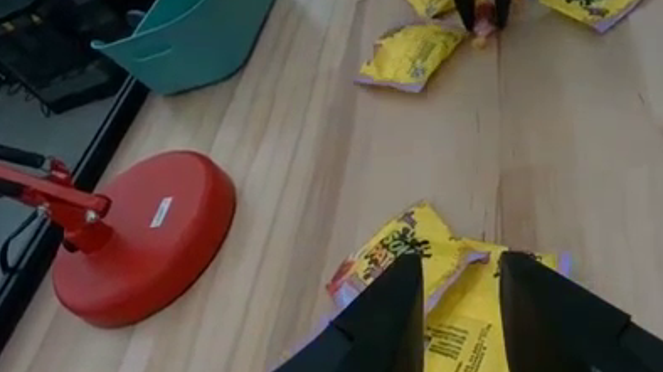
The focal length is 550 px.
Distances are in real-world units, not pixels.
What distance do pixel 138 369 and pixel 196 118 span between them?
0.249 meters

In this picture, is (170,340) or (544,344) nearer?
(544,344)

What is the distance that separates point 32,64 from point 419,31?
2.915m

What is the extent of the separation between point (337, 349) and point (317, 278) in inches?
10.84

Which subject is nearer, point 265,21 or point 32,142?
point 265,21

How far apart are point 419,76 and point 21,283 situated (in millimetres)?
361

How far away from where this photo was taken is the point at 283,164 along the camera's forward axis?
1.406 feet

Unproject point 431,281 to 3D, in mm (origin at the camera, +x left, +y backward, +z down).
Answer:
(-52, -278, 50)

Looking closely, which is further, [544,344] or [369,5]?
[369,5]

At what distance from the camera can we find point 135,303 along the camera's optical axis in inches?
15.15

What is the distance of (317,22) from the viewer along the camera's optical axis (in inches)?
21.64

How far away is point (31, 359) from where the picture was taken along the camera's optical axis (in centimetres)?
42.5

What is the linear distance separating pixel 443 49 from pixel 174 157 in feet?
0.752

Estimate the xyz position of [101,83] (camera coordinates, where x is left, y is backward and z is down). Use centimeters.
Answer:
(109.6, -279.2, -49.7)

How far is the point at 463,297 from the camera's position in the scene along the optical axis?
0.885ft

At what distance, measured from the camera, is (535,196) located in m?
0.298

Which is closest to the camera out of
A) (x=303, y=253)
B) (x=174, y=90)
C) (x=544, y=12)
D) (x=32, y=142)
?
(x=303, y=253)

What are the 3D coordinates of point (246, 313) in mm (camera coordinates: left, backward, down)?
(52, -350, 80)

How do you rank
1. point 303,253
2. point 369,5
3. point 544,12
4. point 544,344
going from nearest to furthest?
point 544,344 < point 303,253 < point 544,12 < point 369,5

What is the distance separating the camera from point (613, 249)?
0.840 ft

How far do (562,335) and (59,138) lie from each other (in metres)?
2.999

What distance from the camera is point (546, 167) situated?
307mm

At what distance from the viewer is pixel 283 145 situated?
1.459 ft
